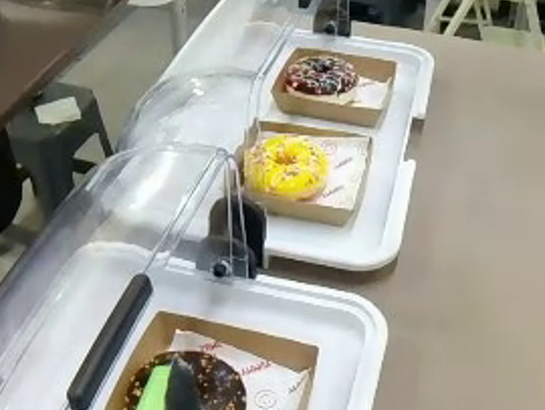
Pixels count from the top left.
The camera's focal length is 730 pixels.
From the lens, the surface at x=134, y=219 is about 50.2 centimetres away.
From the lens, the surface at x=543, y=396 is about 59.0 centimetres away.
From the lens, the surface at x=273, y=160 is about 77.9 centimetres away.
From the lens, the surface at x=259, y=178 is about 75.9 centimetres away.
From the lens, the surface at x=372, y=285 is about 69.0 centimetres away.
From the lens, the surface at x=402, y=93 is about 93.3 centimetres away.
